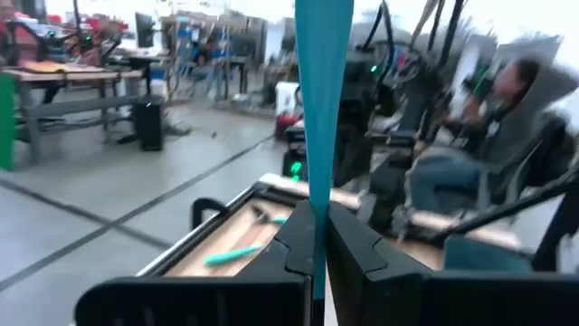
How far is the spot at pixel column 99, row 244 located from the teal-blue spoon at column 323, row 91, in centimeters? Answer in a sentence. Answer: distance from the spot at pixel column 99, row 244 to the teal-blue spoon at column 323, row 91 is roughly 224.2 cm
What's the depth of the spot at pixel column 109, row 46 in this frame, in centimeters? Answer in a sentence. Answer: The camera sees the spot at pixel column 109, row 46 at a depth of 382.4 cm.
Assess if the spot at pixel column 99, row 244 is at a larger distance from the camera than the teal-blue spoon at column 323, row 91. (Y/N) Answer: Y
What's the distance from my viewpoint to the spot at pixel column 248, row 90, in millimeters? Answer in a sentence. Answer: The z-distance from the camera to the spot at pixel column 248, row 90 is 5525 mm.
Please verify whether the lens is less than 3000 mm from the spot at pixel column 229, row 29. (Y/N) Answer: N
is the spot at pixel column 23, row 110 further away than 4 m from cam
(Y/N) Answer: N
